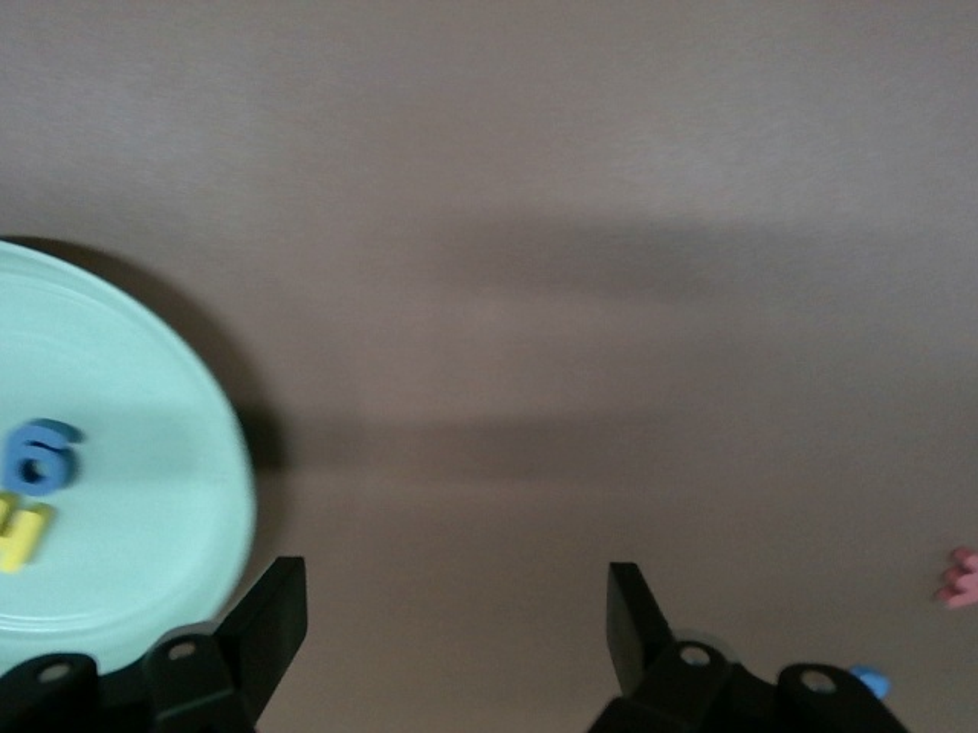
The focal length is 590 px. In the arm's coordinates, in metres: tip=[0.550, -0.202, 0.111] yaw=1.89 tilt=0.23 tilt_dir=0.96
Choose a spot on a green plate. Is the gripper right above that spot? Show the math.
Green plate: pixel (141, 556)
Going straight down, the gripper lands at: (436, 440)
Error right in the picture: about -0.137 m
Error up in the picture: about -0.046 m
Picture right, in the arm's axes = (cos(yaw), sin(yaw)) = (cos(1.89), sin(1.89)) = (-0.314, 0.949)
Picture up, in the arm's axes = (-sin(yaw), cos(yaw)) = (-0.949, -0.314)
Move = error right * picture right + error up * picture up = -0.137 * (-0.314, 0.949) + (-0.046) * (-0.949, -0.314) = (0.087, -0.116) m
New position = tip + move = (0.550, -0.202) + (0.087, -0.116) = (0.637, -0.318) m
Distance to move = sqrt(0.087^2 + (-0.116)^2) = 0.145 m
Lined up (within 0.02 m)? 0.145 >= 0.02, so no
